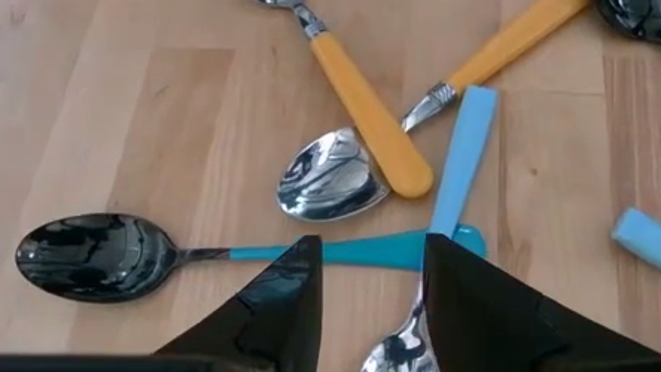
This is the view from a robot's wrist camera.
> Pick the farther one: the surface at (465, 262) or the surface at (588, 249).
The surface at (588, 249), I'd say.
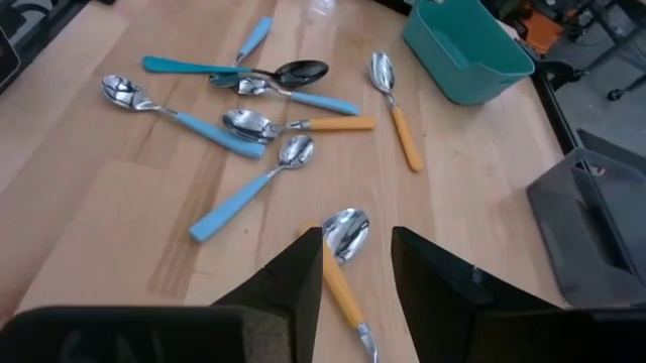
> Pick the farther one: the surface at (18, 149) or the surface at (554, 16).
The surface at (554, 16), I'd say.
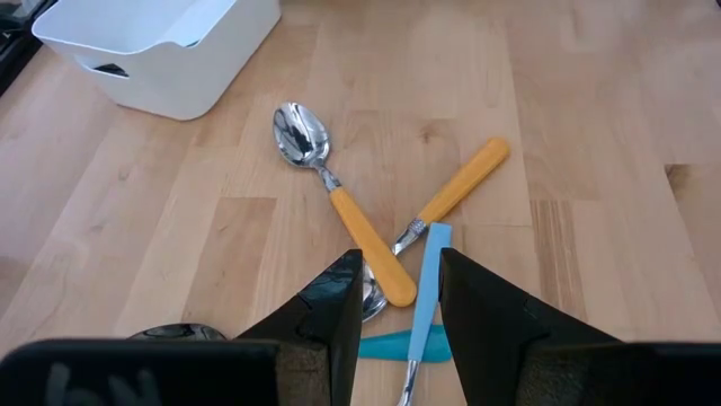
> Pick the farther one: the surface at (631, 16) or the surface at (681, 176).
The surface at (631, 16), I'd say.
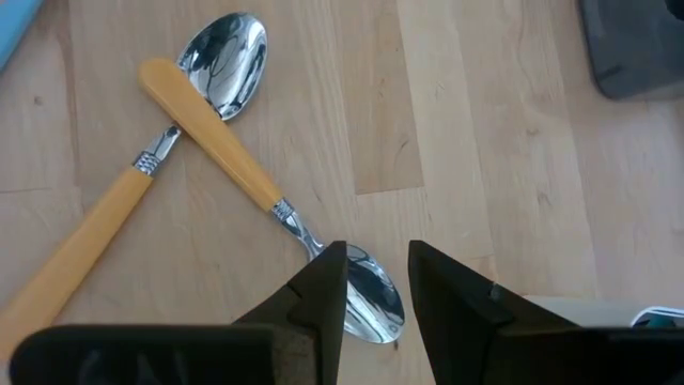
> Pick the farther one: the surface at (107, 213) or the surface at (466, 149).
The surface at (466, 149), I'd say.
